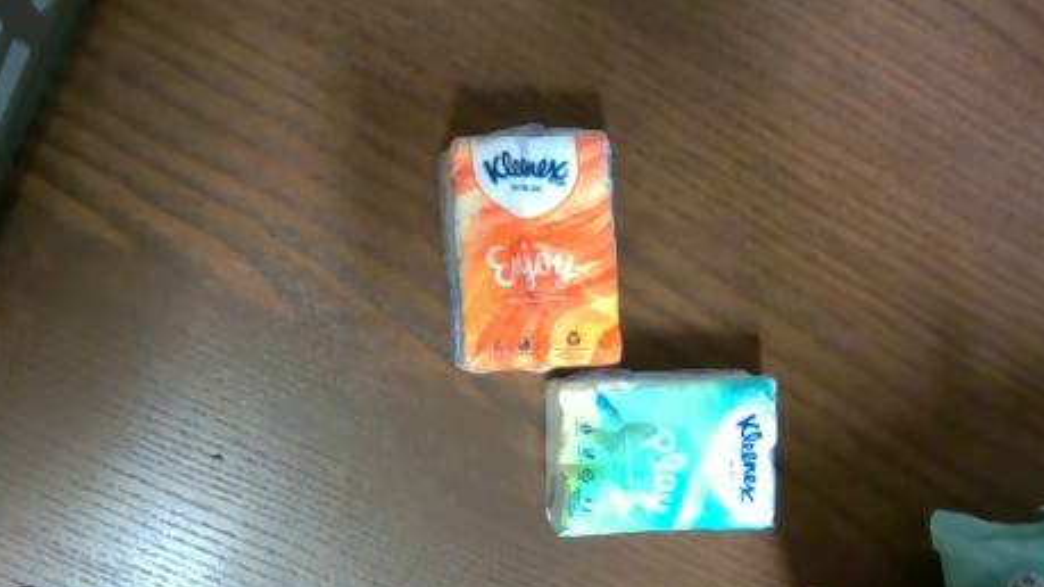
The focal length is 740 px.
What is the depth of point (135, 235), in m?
0.248
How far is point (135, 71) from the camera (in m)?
0.243
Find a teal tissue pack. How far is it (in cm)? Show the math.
Pixel: (660, 437)
Opposite edges: (549, 453), (772, 453)
Apparent size = 772 - 549 = 223 px
True size ≈ 7.3 cm
Distance from the camera = focal length * true size / apparent size = 740 * 7.3 / 223 = 24.2 cm
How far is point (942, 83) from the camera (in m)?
0.266
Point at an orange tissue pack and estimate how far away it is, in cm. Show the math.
Pixel: (528, 174)
Opposite edges: (523, 128), (538, 371)
Apparent size = sqrt((538 - 523)^2 + (371 - 128)^2) = 243 px
True size ≈ 7.6 cm
Distance from the camera = focal length * true size / apparent size = 740 * 7.6 / 243 = 23.1 cm
